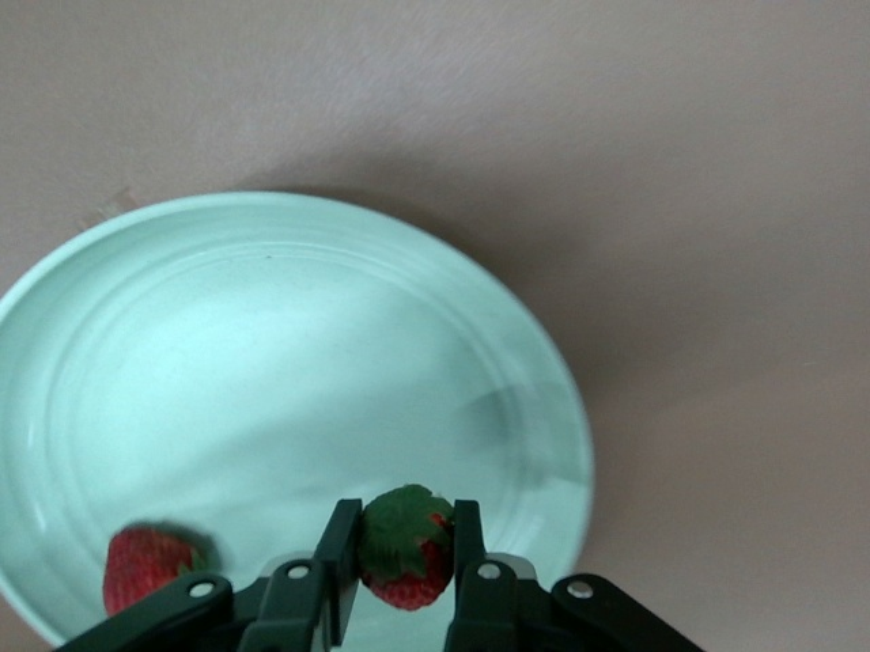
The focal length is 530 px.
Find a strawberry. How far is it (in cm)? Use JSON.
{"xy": [405, 539], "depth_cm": 13.8}
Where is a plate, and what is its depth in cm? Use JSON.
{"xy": [227, 363], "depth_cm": 17.5}
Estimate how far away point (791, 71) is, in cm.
16.1
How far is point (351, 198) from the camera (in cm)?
16.7
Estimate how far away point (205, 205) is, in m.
0.14
